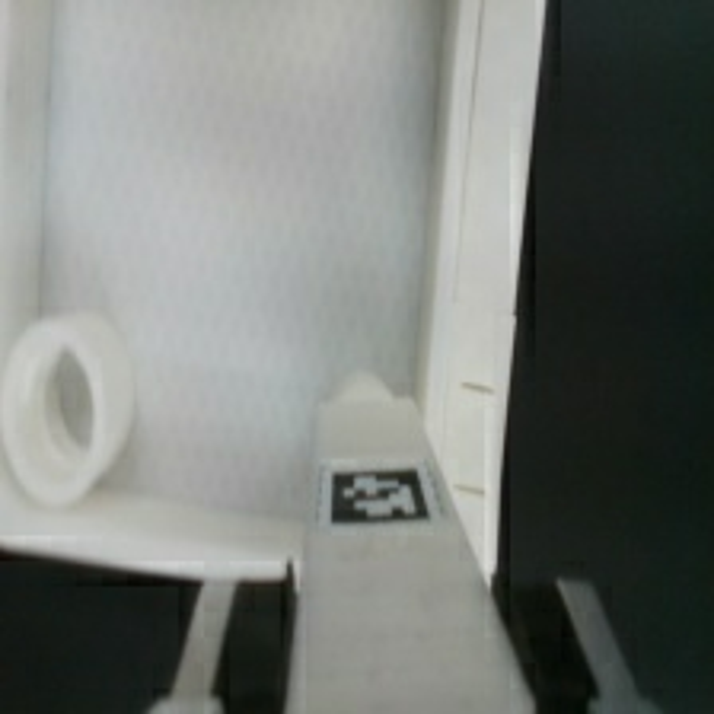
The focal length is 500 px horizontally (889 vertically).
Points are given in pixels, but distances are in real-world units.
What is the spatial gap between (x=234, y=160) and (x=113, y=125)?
4.3 centimetres

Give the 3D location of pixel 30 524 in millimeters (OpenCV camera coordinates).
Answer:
(-105, 31, 159)

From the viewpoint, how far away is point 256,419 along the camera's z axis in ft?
0.628

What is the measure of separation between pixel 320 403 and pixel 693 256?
152mm

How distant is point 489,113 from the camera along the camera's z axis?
16.6cm

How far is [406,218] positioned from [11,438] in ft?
0.455

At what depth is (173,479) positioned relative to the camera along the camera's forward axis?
19.0cm

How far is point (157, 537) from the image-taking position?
0.538 ft

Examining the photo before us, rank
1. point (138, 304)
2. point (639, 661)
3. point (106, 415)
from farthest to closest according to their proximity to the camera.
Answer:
point (639, 661) > point (138, 304) > point (106, 415)

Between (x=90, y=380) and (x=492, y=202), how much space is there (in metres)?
0.134

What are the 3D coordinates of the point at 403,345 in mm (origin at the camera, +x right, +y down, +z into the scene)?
(16, -1, 193)

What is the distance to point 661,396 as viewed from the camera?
0.203 metres

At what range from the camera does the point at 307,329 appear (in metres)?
0.191

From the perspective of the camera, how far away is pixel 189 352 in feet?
0.617

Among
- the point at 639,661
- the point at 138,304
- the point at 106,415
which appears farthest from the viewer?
the point at 639,661

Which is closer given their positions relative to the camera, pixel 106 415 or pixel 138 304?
pixel 106 415

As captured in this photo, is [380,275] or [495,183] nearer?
[495,183]

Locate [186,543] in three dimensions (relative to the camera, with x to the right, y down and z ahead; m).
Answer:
(-0.057, 0.035, 0.165)

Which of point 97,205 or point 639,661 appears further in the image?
point 639,661

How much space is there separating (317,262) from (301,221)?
0.41 inches

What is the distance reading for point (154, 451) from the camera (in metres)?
0.189

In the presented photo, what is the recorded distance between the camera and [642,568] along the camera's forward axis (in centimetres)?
20.7

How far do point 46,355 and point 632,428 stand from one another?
8.50 inches
